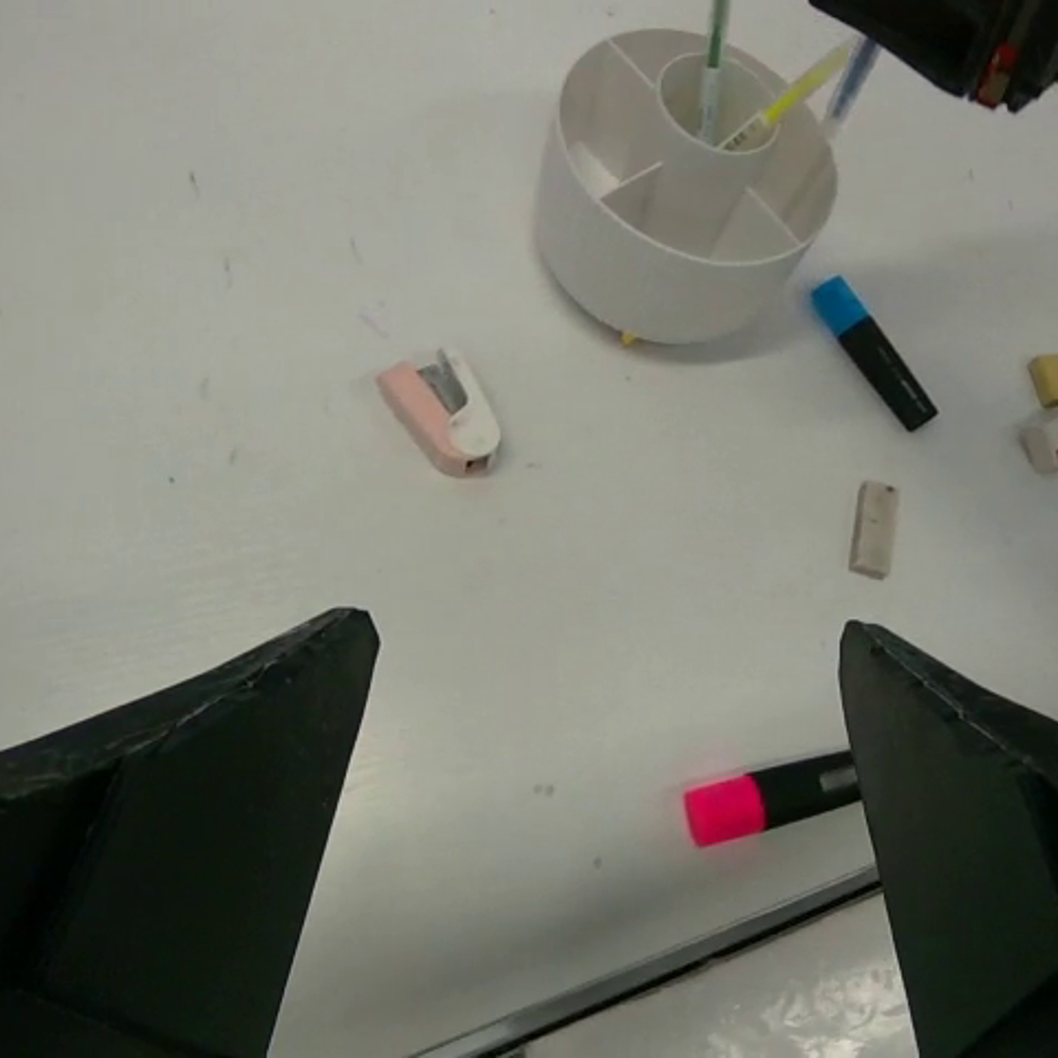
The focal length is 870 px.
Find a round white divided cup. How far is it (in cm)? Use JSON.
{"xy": [624, 153], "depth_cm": 45.3}
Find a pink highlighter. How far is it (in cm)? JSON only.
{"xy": [741, 805], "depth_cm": 39.8}
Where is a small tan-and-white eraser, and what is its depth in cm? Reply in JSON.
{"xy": [873, 530], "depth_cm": 48.3}
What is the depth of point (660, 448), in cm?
47.0
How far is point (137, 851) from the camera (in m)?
0.082
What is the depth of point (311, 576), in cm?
39.6
